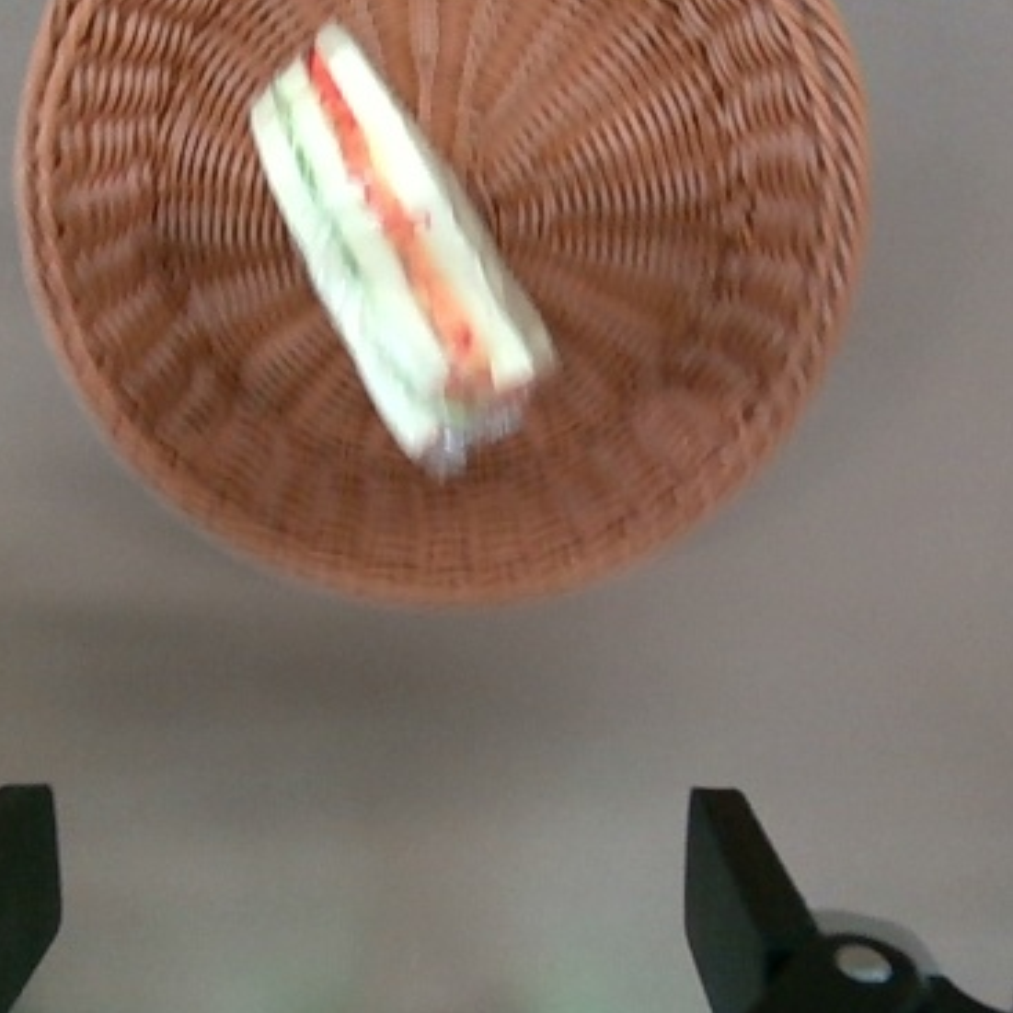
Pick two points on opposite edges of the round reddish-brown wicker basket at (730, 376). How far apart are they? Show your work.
Physical size ≈ 28.8 cm
Edges: (20, 191), (865, 191)
Size in pixels = 865 - 20 = 845 px
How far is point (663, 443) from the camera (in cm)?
42.4
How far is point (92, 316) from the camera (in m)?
0.391
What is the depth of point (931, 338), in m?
0.441
